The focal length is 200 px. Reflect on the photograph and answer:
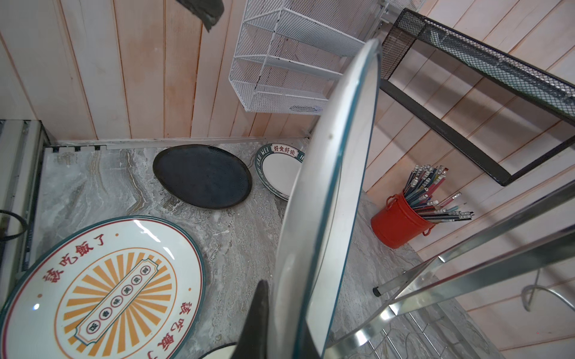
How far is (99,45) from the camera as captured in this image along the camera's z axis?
13.81 inches

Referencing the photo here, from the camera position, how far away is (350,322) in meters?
0.353

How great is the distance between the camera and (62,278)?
249mm

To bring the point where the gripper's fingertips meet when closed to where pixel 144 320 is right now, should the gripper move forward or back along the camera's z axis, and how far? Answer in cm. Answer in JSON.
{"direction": "forward", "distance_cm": 15.9}

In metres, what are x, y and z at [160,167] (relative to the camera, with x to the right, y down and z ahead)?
(-0.221, -0.015, 0.392)

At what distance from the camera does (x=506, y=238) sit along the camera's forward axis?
42.6 centimetres

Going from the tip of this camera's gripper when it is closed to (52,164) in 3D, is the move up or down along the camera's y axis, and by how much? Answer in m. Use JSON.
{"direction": "up", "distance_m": 0.069}

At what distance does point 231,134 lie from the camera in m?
0.629

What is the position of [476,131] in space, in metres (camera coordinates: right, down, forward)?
(0.450, -0.092, 0.445)

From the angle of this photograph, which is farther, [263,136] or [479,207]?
[263,136]

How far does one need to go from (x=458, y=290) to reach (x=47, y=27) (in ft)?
2.001

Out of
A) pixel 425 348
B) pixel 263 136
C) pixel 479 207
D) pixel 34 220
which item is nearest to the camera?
pixel 34 220

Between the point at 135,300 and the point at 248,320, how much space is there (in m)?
0.282

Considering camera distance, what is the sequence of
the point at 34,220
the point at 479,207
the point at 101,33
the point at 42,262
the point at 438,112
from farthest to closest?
the point at 438,112 > the point at 479,207 > the point at 101,33 > the point at 34,220 > the point at 42,262

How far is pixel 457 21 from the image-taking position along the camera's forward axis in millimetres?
449

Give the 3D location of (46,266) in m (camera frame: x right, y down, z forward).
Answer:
(-0.274, 0.103, 0.243)

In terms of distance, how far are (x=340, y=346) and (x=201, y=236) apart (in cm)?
25.3

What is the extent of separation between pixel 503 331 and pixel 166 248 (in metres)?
0.715

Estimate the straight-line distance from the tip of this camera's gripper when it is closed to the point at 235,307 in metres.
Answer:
0.255

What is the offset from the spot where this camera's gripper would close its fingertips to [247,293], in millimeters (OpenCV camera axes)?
(-40, 126, 228)

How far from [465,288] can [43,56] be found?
625 millimetres

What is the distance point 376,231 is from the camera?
52.0 centimetres

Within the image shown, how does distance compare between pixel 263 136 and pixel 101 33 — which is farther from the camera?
pixel 263 136

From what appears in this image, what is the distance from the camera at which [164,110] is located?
481 millimetres

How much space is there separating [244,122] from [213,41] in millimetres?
227

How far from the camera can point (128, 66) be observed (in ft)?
1.277

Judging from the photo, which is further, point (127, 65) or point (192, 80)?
point (192, 80)
